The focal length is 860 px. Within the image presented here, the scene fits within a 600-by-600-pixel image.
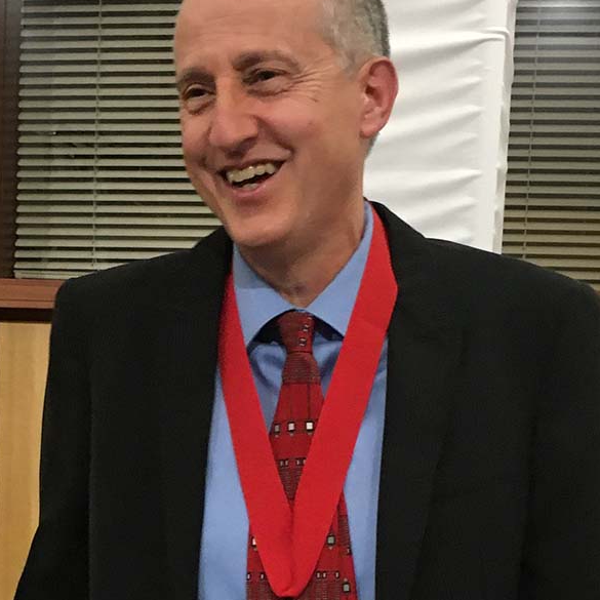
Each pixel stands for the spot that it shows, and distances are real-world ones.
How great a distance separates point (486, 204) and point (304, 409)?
1.92 feet

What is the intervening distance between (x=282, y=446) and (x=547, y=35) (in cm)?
172

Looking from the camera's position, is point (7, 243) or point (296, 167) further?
point (7, 243)

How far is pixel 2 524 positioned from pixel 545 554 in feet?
6.18

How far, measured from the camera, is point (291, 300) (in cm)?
107

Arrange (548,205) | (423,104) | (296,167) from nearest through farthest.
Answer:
(296,167) → (423,104) → (548,205)

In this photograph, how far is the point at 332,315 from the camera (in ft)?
3.41

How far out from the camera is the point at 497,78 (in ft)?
4.66

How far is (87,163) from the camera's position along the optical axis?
2524 mm

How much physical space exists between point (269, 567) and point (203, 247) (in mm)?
424

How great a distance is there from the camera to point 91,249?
8.30ft

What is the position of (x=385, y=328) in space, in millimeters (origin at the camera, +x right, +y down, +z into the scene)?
(101, 34, 1024)

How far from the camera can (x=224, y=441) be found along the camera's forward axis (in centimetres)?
105

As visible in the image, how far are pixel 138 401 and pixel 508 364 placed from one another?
444 millimetres

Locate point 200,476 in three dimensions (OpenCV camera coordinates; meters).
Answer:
(-0.12, 0.21, 1.00)

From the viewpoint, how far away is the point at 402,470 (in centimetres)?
95

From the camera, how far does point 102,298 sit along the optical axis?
1.11 metres

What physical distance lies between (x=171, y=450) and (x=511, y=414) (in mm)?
394

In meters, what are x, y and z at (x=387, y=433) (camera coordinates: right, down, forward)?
(0.10, 0.15, 0.97)

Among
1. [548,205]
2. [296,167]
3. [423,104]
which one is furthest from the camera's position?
[548,205]

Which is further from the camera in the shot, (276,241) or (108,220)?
(108,220)

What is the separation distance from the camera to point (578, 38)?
232cm
